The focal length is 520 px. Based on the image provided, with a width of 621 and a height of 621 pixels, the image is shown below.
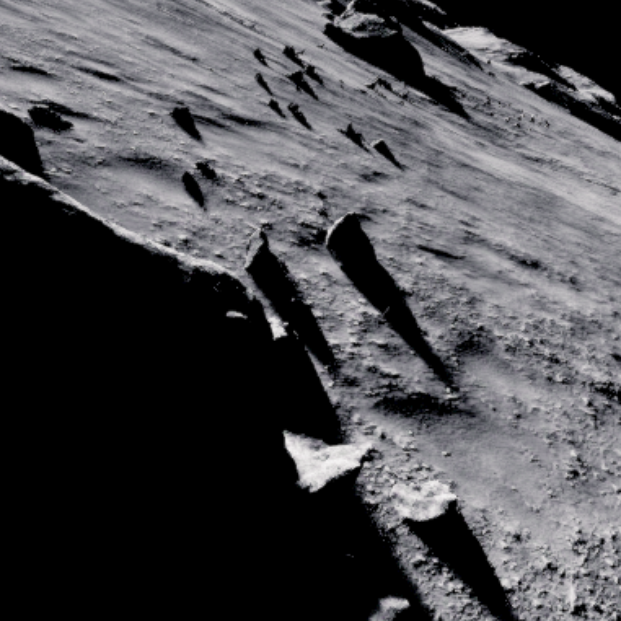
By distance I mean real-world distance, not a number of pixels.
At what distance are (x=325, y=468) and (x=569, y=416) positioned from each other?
3641 mm

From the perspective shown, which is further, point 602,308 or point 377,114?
point 377,114

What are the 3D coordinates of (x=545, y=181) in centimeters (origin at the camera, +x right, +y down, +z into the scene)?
(866, -460, 2029)

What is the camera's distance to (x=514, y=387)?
5342mm

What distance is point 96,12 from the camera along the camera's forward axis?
10.6 metres

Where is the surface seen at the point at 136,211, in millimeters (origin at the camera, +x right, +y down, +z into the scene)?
(-1617, -889, 4941)

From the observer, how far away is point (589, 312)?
876cm

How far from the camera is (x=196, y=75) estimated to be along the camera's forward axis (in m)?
10.1

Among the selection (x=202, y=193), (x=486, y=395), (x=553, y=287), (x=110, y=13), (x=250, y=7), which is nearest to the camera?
(x=486, y=395)

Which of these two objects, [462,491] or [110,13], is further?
[110,13]

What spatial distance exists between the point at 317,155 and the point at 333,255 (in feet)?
12.5

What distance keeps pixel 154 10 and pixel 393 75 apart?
60.7ft

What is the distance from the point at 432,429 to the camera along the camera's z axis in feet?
13.5

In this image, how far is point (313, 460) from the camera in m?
2.96

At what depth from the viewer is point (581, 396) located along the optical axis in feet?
19.2

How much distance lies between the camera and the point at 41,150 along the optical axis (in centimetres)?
510

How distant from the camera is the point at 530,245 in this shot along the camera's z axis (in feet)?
35.3

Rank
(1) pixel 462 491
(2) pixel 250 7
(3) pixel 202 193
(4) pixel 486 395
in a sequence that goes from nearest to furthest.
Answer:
(1) pixel 462 491
(4) pixel 486 395
(3) pixel 202 193
(2) pixel 250 7

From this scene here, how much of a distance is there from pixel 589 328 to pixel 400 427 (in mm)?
5450

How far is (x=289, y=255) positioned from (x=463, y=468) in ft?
9.30

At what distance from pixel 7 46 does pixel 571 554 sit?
329 inches

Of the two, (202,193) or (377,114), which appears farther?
(377,114)

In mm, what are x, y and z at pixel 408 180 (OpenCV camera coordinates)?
(1917, -2487, 10735)
